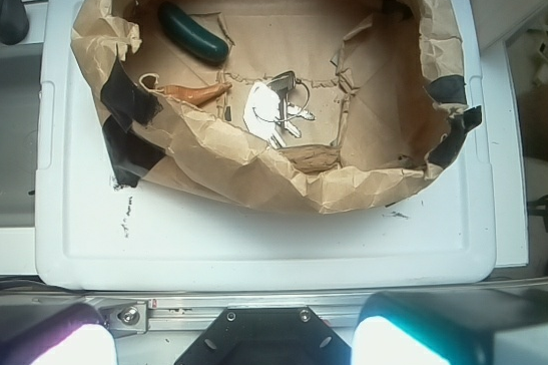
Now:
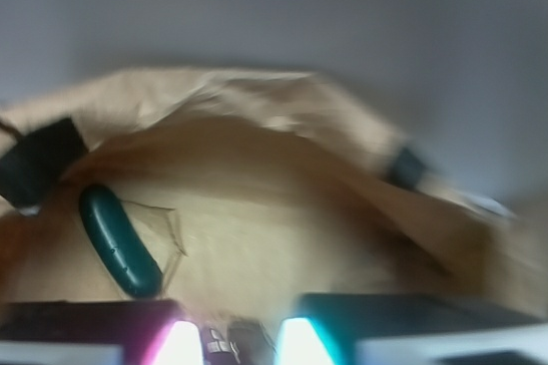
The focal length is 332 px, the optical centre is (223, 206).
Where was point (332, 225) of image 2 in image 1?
[330, 9]
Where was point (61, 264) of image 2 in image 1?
[154, 63]
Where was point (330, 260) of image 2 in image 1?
[332, 33]
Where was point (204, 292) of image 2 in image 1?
[251, 65]
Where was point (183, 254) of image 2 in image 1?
[233, 44]
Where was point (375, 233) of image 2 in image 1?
[362, 10]
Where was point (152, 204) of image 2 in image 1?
[206, 12]
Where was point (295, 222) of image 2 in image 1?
[304, 12]
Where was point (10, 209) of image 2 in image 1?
out of view
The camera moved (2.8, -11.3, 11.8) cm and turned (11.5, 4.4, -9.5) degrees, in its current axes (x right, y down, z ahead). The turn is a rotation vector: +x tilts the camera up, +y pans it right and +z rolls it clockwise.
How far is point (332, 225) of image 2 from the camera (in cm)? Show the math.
Same point in image 1: (330, 9)
Lens distortion: too large to triangulate
Estimated depth ≈ 21.3 cm
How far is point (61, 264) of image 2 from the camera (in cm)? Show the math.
Same point in image 1: (154, 63)
Lens distortion: small
Without the rotation = (154, 63) rotated by (-11.5, -4.4, 9.5) degrees = (151, 124)
Disparity in y = 124 − 264 = -140 px
Pixels from centre = 124 − 206 = -82 px
Depth = (focal length × move down − pixels from centre × move ahead) / disparity = (332 × (-11.3) − (-82) × 11.8) / (-140) = (-3751.6 − (-967.6)) / (-140) = -2784 / (-140) = 19.9 cm
